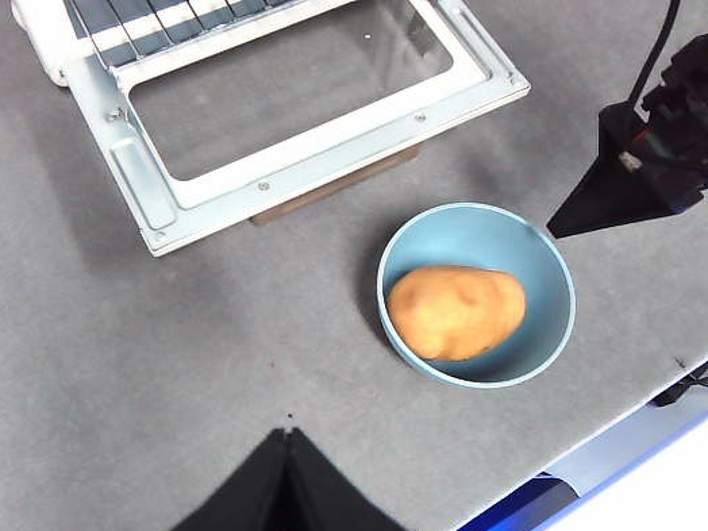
1. quick q: the potato or the blue bowl at (474, 235), which is smaller in real life?
1: the blue bowl 2: the potato
2
2. In this wrist photo, which way must the blue bowl at (474, 235) be shifted sideways to sit at the horizontal centre?
1: right 2: left
2
